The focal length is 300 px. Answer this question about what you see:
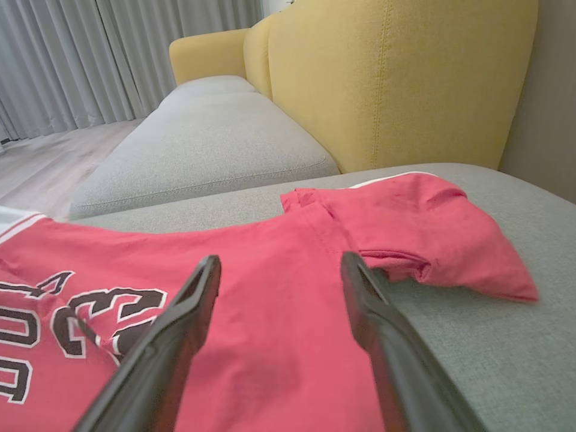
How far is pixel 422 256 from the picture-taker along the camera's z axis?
18.8 centimetres

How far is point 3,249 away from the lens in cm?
25.0

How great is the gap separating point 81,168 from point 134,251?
6.821 ft

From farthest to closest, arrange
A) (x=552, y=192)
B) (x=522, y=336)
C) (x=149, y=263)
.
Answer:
(x=552, y=192) → (x=149, y=263) → (x=522, y=336)

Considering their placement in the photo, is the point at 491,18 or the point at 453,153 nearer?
the point at 491,18

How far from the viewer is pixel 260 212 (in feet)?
1.10

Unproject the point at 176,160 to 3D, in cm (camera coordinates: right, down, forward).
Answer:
(-23.0, -11.4, 61.2)

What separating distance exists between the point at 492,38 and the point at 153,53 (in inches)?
136.37

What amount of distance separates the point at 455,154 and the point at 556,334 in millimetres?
462

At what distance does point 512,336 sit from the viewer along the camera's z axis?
6.93 inches

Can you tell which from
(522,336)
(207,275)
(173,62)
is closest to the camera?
(207,275)

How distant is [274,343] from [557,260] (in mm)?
237

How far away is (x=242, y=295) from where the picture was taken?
0.653 feet

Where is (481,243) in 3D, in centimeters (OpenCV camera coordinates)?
(13.6, 1.9, 21.1)

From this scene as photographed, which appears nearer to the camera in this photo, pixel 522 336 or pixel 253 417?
pixel 253 417

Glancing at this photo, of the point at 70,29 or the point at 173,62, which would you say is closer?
the point at 173,62

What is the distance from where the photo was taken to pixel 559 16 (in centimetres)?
48.7

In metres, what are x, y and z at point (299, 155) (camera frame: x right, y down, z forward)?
(0.023, -0.122, 0.617)

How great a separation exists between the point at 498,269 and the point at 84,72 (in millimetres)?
3951

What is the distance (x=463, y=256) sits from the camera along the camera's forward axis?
0.638 ft

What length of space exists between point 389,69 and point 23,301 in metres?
0.55

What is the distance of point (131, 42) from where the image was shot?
304.7 centimetres

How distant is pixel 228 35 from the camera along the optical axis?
248.0 cm
